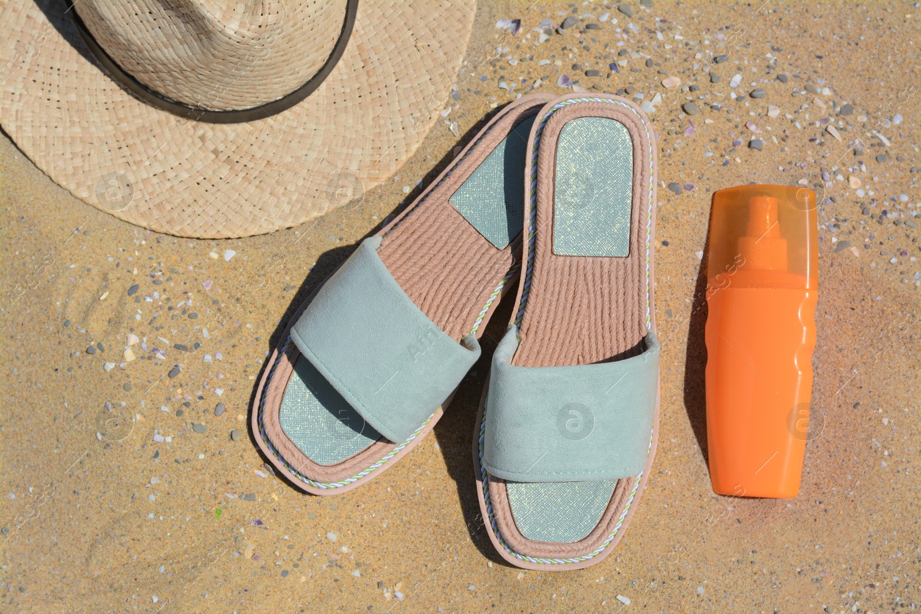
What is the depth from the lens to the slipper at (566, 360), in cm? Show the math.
Opposite edges: (626, 99), (539, 570)
Actual span parallel to the image plane: about 26.2 cm
Span in the image = sqrt((626 - 539)^2 + (570 - 99)^2) = 479 px
Focal length: about 1350 px
Distance = focal length * actual span / span in the image = 1350 * 26.2 / 479 = 73.8 cm
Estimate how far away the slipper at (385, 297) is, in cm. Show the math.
Opposite edges: (553, 96), (251, 410)
Actual span parallel to the image plane: about 23.9 cm
Span in the image = sqrt((553 - 251)^2 + (410 - 96)^2) = 436 px
Distance = focal length * actual span / span in the image = 1350 * 23.9 / 436 = 74.0 cm
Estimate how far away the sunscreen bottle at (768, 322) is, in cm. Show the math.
Opposite edges: (766, 184), (753, 496)
Actual span parallel to the image plane: about 17.3 cm
Span in the image = sqrt((766 - 753)^2 + (496 - 184)^2) = 312 px
Distance = focal length * actual span / span in the image = 1350 * 17.3 / 312 = 74.9 cm
